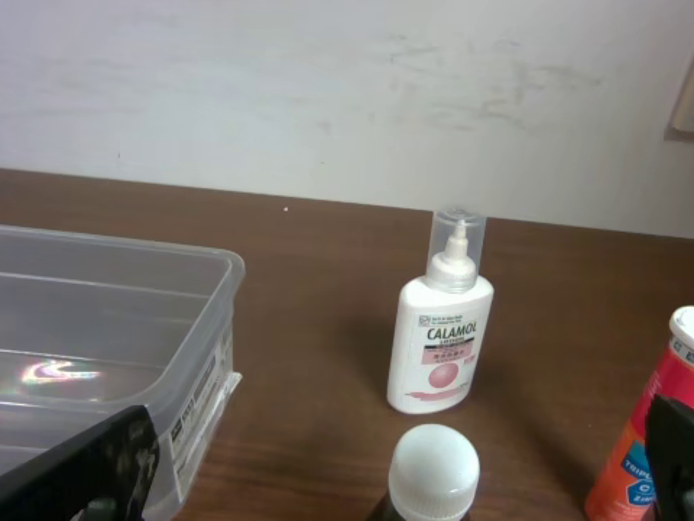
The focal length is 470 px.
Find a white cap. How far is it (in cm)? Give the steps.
Pixel: (435, 460)
Edge pixels: (389, 472), (479, 472)
Span in the image = 479 - 389 = 90 px
True span ≈ 3.0 cm
Distance = focal length · true span / span in the image = 470 · 3.0 / 90 = 15.7 cm
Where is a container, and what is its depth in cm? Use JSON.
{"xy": [78, 320], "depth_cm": 31.5}
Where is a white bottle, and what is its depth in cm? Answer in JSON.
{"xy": [446, 298], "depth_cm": 27.7}
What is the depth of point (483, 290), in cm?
28.9
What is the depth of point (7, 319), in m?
0.318
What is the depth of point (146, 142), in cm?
59.4
